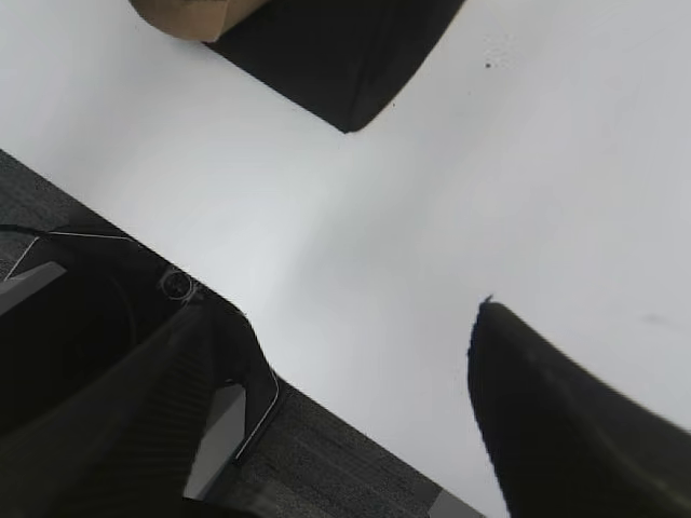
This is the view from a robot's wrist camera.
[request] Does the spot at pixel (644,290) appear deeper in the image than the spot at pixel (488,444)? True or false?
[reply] True.
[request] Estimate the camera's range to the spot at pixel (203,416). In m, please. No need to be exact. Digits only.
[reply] 0.11
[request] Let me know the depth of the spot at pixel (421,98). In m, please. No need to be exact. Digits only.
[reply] 0.37
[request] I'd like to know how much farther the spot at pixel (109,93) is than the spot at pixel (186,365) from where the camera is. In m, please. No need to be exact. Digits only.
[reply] 0.27
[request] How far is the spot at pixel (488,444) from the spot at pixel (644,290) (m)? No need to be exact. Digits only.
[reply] 0.32
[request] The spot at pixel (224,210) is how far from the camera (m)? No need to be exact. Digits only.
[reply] 0.37
